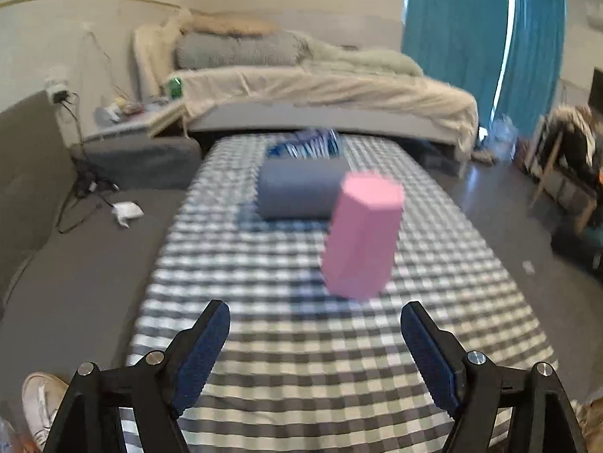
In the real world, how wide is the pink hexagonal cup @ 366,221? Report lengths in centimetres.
About 5.3 cm

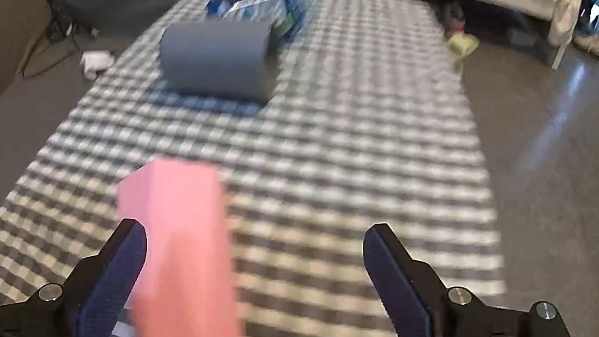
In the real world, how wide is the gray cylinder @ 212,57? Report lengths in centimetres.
About 6.9 cm

